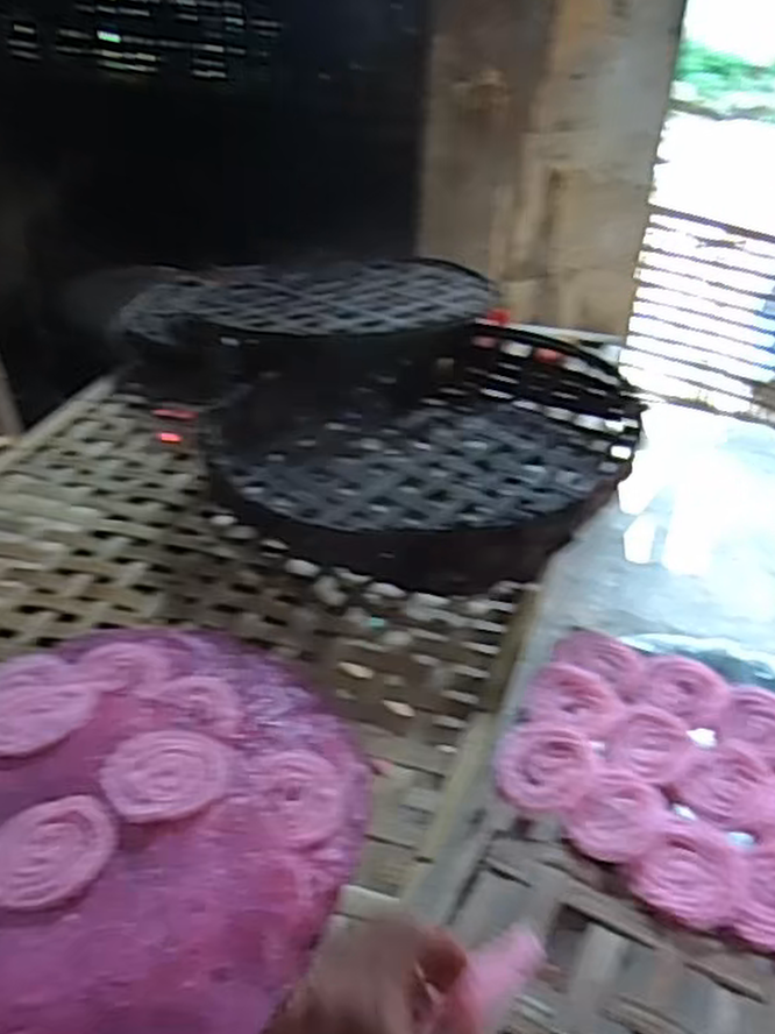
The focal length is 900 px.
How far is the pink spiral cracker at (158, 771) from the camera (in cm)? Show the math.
Opposite edges: (98, 782), (233, 766)
True span: about 9.3 cm
Apparent span = sqrt((233 - 98)^2 + (782 - 766)^2) = 136 px
Depth = focal length * true span / apparent span = 900 * 9.3 / 136 = 61.5 cm
